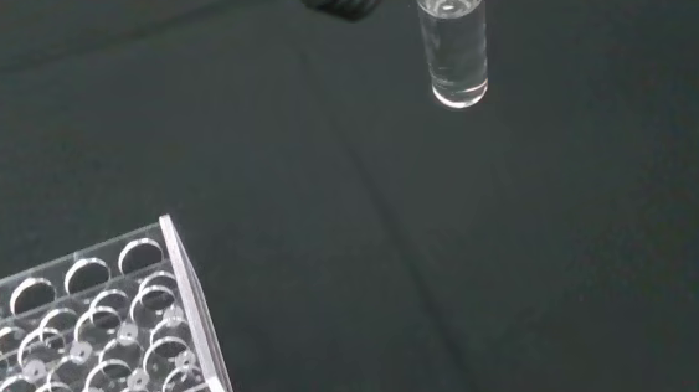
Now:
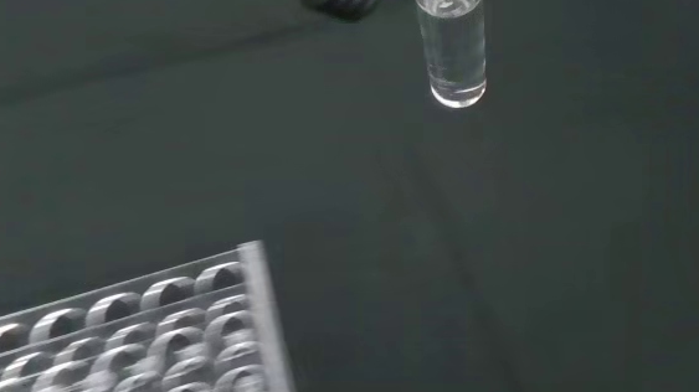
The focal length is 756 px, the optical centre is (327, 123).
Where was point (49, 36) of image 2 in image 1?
out of view
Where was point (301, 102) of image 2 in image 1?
[215, 79]
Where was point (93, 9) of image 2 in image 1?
[0, 3]
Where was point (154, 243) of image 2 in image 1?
[72, 230]
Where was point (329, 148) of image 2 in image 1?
[246, 121]
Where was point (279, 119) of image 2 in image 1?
[195, 98]
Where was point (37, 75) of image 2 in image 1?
out of view
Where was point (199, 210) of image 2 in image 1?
[116, 193]
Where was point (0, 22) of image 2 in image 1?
out of view
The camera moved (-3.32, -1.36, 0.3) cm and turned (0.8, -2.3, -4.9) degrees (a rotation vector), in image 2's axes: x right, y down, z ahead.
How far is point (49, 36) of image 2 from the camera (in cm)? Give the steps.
Match in image 1: out of view, so can't triangulate
Depth ≈ 53.7 cm
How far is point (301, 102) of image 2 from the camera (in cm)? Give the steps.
Match in image 1: (215, 79)
Lens distortion: small
Without the rotation = (215, 79) rotated by (-0.8, 2.3, 4.9) degrees = (250, 82)
Parallax in x = 250 - 301 = -51 px
Pixels from centre = 250 - 327 = -77 px
Depth = (focal length · move right - pixels from centre · move ahead) / parallax = (756 · (-3.32) - (-77) · 0.3) / (-51) = (-2509.92 - (-23.1)) / (-51) = -2486.82 / (-51) = 48.8 cm
